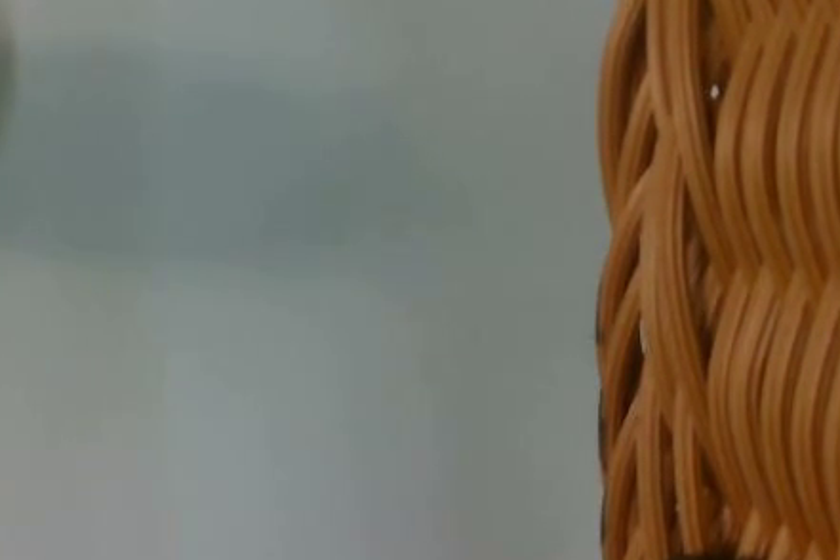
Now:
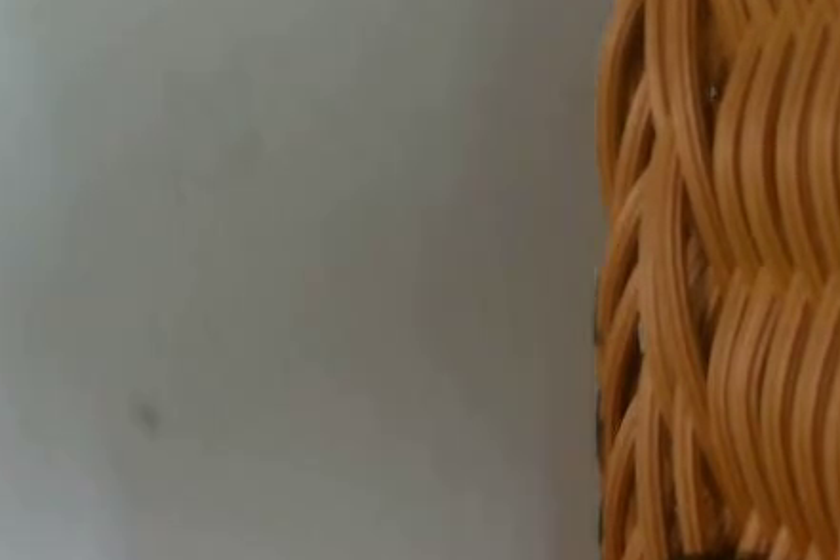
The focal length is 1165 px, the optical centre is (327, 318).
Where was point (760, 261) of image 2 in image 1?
moved
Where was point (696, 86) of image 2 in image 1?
moved
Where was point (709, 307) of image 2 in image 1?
moved
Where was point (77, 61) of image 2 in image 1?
out of view
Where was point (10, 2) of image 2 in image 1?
out of view
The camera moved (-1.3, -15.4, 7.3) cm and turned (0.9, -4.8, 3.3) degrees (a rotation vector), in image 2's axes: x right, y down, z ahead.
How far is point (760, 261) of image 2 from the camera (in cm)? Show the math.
Same point in image 1: it moved, so can't triangulate
Estimated depth ≈ 10.9 cm
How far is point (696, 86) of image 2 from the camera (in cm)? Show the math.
Same point in image 1: it moved, so can't triangulate
Estimated depth ≈ 11.5 cm
